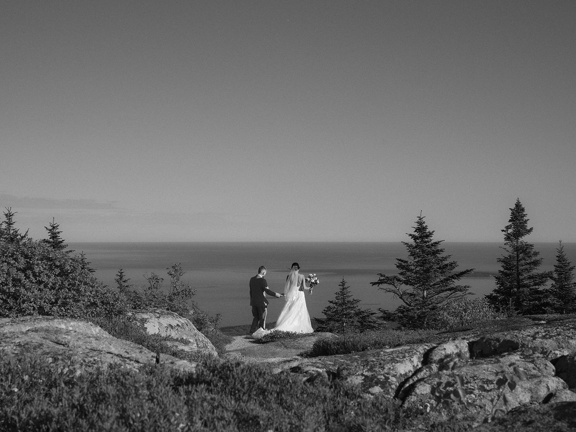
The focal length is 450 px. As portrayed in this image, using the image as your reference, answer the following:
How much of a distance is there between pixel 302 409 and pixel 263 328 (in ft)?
46.9

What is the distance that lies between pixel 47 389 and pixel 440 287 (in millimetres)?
32837

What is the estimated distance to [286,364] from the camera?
227 inches

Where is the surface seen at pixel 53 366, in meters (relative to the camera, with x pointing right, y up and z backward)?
(-2.50, -1.60, -4.69)

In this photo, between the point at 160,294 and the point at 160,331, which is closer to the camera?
the point at 160,331

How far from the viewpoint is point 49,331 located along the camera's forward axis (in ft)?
20.5

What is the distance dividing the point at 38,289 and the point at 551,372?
10582 millimetres

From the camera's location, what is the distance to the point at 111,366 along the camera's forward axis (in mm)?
4600

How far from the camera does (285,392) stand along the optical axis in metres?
4.39

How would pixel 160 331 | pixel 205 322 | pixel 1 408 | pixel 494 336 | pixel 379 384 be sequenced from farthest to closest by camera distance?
pixel 205 322 → pixel 160 331 → pixel 494 336 → pixel 379 384 → pixel 1 408

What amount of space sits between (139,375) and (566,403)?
4.07 metres

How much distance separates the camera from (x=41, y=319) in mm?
7059

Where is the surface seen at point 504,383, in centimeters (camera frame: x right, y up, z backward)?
(197, -152, -412)

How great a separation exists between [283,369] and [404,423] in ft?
5.53

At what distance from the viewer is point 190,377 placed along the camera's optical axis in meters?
4.56

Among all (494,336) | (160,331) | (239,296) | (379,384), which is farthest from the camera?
(239,296)

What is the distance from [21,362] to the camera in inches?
178

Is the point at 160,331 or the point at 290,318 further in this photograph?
the point at 290,318

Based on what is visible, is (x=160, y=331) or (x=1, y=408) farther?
(x=160, y=331)

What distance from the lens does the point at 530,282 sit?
40.3 meters

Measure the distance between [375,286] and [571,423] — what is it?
72424 mm

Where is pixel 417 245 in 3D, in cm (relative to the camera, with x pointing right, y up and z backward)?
(980, -228, -3415)

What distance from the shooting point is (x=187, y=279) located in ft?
246
